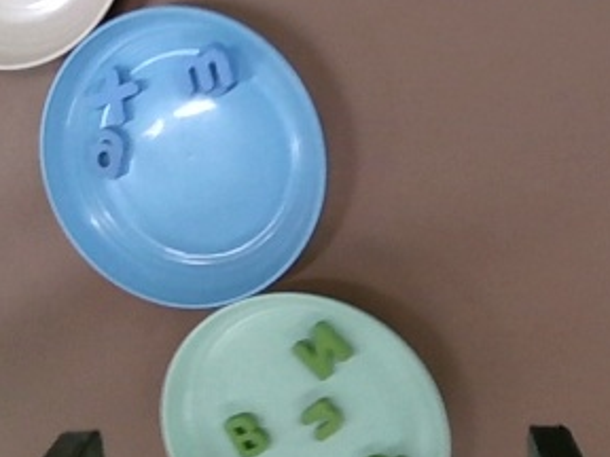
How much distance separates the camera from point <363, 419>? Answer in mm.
560 mm.
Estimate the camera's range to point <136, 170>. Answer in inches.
22.1 in.
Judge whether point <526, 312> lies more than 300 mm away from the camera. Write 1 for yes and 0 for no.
1
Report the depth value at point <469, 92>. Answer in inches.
19.0 in.
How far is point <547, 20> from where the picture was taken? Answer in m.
0.458 m.
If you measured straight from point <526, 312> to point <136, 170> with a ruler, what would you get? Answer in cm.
27.2 cm.
